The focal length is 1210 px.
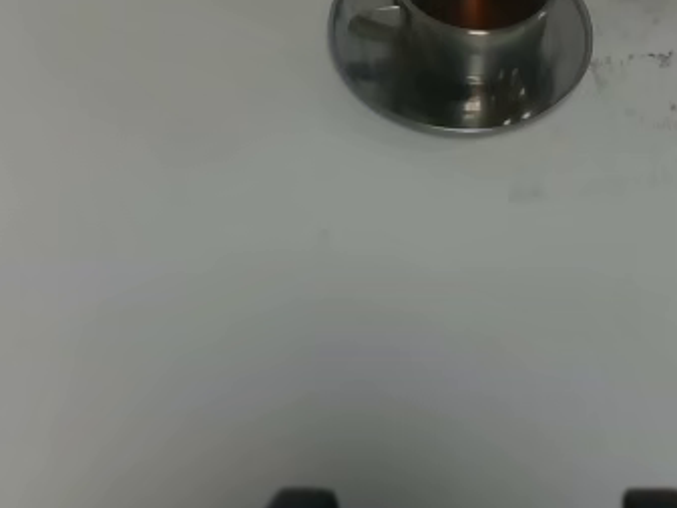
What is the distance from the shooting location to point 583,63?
434mm

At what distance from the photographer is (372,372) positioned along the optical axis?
0.378m

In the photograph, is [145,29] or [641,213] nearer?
[641,213]

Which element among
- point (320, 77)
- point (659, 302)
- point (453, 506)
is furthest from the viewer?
point (320, 77)

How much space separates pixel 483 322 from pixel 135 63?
0.159m

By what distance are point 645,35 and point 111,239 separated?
208 millimetres

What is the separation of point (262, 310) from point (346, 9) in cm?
12.3

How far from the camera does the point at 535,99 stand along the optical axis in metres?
0.424

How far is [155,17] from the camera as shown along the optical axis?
45.5 cm

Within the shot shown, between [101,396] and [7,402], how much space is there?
0.089 ft

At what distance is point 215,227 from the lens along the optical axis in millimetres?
407

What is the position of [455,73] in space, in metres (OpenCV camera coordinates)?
(0.040, -0.063, 0.419)

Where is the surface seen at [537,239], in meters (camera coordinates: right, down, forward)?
(0.066, -0.005, 0.402)

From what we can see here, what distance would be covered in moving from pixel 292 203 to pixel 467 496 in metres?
0.117

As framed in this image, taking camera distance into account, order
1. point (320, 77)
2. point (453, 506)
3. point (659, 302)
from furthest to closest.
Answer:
point (320, 77) > point (659, 302) > point (453, 506)

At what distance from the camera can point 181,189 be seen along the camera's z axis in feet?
1.362

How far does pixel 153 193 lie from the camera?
414 millimetres

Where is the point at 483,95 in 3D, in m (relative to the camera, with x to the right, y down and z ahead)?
(0.050, -0.056, 0.422)

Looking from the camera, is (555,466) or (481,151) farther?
(481,151)

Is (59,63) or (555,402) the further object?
(59,63)

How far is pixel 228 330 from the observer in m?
0.387

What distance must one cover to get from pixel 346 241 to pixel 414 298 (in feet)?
0.101

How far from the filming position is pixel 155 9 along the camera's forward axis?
45.7cm
